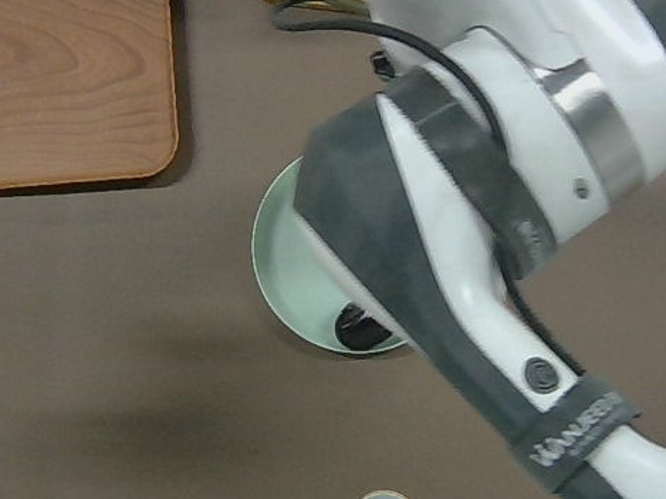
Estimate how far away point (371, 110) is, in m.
0.401
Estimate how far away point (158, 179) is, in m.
0.851
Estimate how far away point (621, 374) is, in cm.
84.5
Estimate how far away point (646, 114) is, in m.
0.377
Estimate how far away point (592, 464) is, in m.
0.354
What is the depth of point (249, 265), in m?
0.844
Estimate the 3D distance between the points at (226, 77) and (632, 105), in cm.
56.5
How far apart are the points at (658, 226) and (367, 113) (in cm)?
50.8
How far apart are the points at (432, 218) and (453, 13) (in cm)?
9.0
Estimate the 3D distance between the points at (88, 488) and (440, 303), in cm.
57.7
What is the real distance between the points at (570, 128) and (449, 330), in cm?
9.1
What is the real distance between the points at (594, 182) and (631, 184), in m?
0.020
